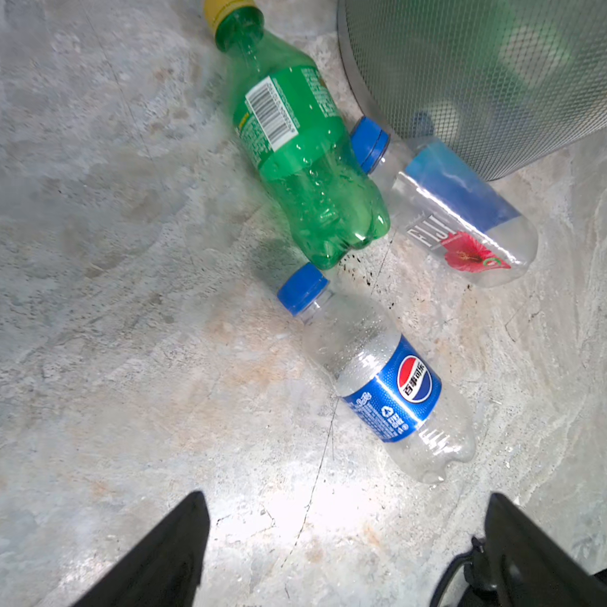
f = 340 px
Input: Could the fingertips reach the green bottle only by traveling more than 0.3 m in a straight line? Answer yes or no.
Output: no
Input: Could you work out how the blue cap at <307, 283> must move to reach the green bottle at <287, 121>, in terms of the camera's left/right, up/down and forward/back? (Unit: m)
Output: left 0.009, up 0.081 and back 0.019
